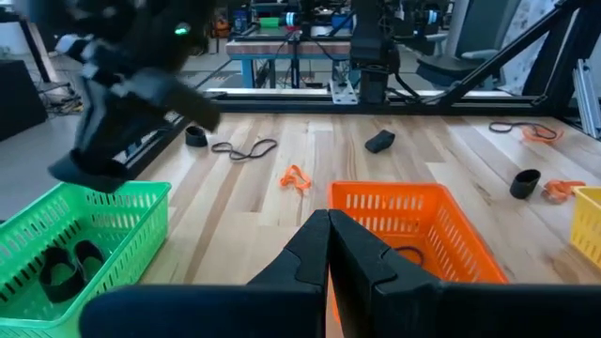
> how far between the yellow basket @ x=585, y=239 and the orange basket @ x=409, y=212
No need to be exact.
~6 inches
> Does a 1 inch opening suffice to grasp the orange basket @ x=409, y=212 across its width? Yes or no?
no
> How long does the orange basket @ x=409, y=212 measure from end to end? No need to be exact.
~5 inches
